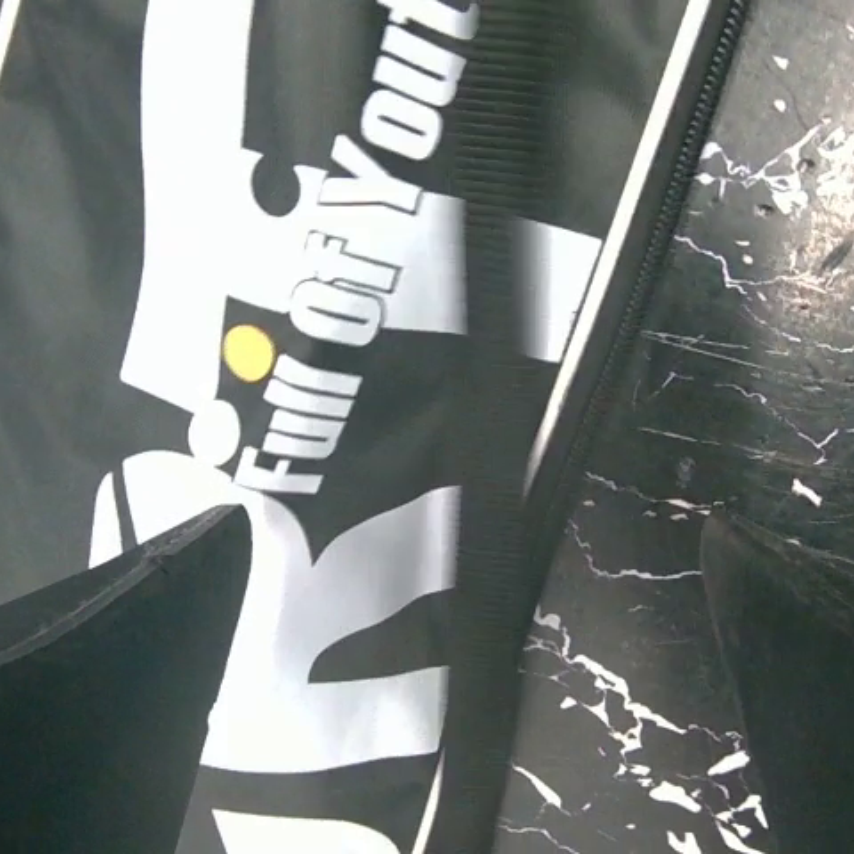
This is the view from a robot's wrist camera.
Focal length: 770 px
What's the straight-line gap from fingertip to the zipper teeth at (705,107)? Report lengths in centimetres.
Roughly 10.0 cm.

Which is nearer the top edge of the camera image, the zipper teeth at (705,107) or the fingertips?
The zipper teeth at (705,107).

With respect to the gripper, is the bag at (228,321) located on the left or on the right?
Left!

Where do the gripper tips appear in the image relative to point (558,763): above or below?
Above.

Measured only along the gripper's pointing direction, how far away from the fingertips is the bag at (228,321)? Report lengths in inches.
About 1.5 in.

